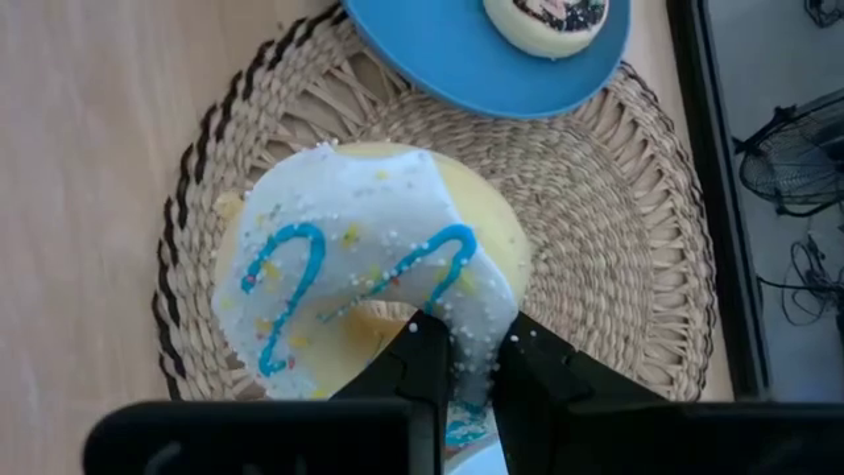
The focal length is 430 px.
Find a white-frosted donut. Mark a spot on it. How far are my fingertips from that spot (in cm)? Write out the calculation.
Where the fingertips would meet: at (465, 313), depth ≈ 10.9 cm
White-frosted donut: at (549, 27), depth ≈ 24.4 cm
Ahead = object depth - fingertip depth = 24.4 - 10.9 = 13.5 cm
Right of the fingertips ≈ 6.1 cm
Down from the fingertips ≈ -14.1 cm
Distance = √(ahead² + right² + down²) = √(13.5² + 6.1² + (-14.1)²) = 20.5 cm
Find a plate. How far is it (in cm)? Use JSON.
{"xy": [435, 37], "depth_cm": 24.8}
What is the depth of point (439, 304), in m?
0.085
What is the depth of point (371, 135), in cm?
23.9
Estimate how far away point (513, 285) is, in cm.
8.5
